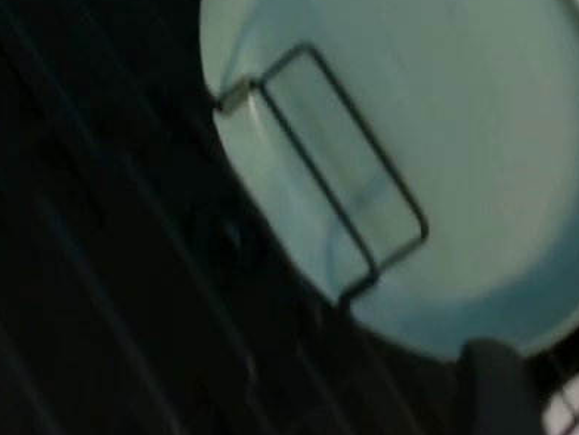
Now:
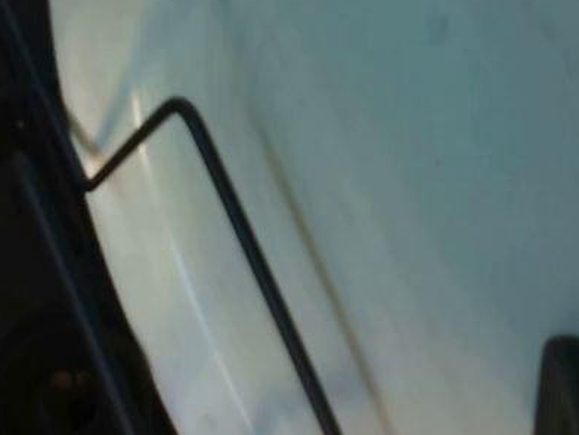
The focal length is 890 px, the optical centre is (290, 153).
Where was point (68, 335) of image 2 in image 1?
[201, 209]
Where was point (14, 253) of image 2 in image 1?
[159, 166]
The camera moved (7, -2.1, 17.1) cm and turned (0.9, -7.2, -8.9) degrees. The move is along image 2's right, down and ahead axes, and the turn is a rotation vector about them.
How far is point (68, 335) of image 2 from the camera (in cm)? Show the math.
Same point in image 1: (201, 209)
Lens distortion: small
Corrected for the turn = (201, 209) rotated by (-0.9, 7.2, 8.9) degrees = (304, 217)
Parallax in x = 304 - 68 = 236 px
Pixels from centre = 304 - 290 = 14 px
Depth = (focal length * move right - pixels from centre * move ahead) / parallax = (890 * 7 - 14 * 17.1) / 236 = (6230 - 239.4) / 236 = 5990.6 / 236 = 25.4 cm
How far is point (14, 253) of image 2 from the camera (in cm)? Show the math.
Same point in image 1: (159, 166)
Lens distortion: small
Corrected for the turn = (159, 166) rotated by (-0.9, 7.2, 8.9) degrees = (270, 168)
Parallax in x = 270 - 14 = 256 px
Pixels from centre = 270 - 290 = -20 px
Depth = (focal length * move right - pixels from centre * move ahead) / parallax = (890 * 7 - (-20) * 17.1) / 256 = (6230 - (-342)) / 256 = 6572 / 256 = 25.7 cm
